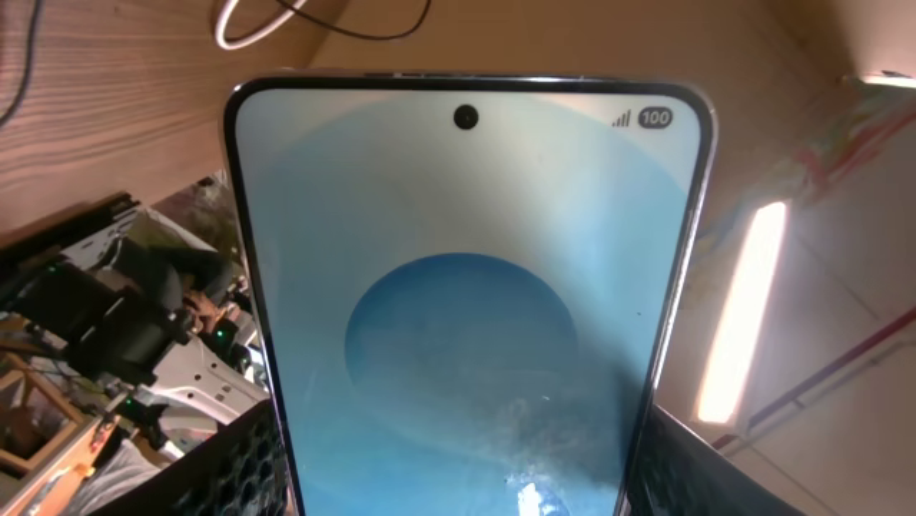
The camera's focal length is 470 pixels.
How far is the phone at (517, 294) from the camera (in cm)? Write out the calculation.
Actual size: about 7.2 cm
Edge pixels: (254, 294), (677, 294)
Apparent size = 677 - 254 = 423 px
Depth = focal length * actual size / apparent size = 470 * 7.2 / 423 = 8.0 cm
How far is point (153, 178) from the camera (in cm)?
59.7
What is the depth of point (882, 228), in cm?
202.0
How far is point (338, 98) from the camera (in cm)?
6.8
